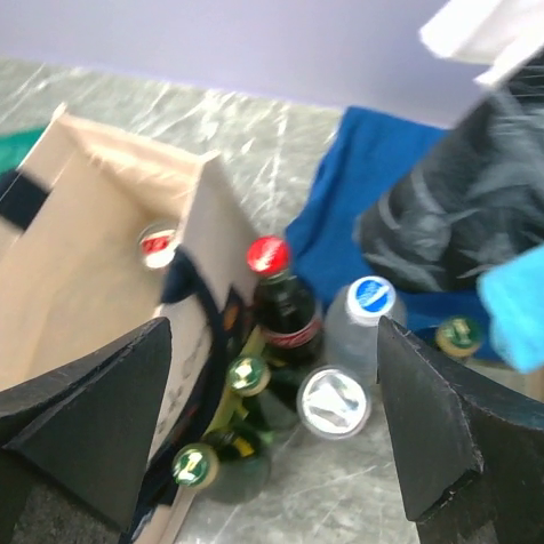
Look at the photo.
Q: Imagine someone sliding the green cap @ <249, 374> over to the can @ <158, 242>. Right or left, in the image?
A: left
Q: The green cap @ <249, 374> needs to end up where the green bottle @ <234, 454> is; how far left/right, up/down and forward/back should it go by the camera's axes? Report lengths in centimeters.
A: left: 1.5 / down: 7.3 / forward: 4.0
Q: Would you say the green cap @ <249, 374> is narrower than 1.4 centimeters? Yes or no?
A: No
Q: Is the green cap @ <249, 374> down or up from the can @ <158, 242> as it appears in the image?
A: down
